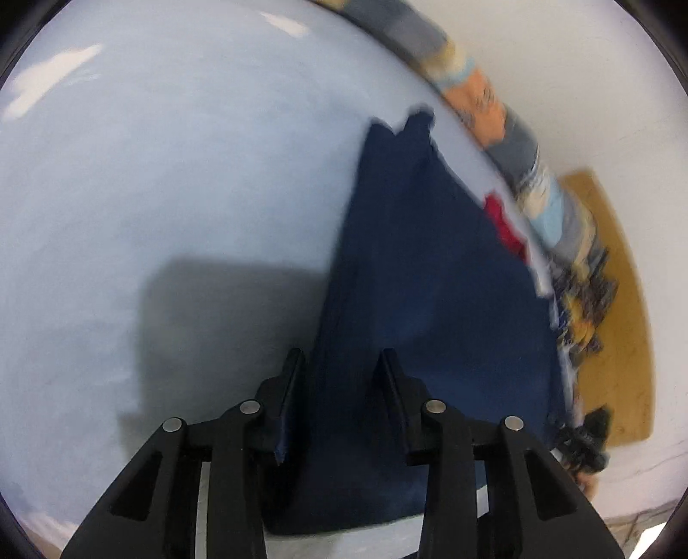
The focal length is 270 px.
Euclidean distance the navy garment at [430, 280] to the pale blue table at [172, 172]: 18.1 cm
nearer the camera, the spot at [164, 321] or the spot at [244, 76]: The spot at [164, 321]
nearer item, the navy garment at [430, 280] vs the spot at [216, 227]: The spot at [216, 227]
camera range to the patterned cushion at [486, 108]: 44.5 cm
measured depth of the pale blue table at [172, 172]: 11.0 cm
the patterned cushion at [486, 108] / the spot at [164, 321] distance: 69.4 cm
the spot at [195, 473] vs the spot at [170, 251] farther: The spot at [170, 251]
